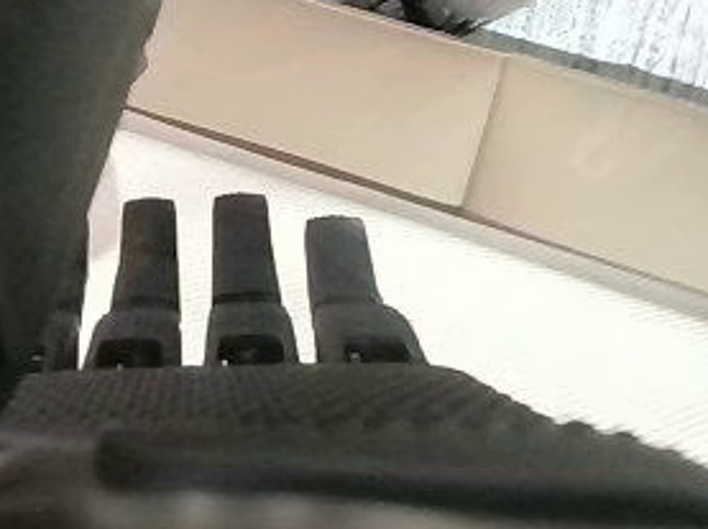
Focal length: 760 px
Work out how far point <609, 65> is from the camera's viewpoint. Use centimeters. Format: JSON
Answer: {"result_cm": 55.2}
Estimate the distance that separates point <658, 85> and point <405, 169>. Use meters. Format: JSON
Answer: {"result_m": 0.280}
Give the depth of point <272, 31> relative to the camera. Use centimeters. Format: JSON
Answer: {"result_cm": 33.6}
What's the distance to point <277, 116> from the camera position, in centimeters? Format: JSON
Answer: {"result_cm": 34.0}
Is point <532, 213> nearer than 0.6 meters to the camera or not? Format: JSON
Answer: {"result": true}
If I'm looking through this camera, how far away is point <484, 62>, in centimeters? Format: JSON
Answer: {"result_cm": 34.5}
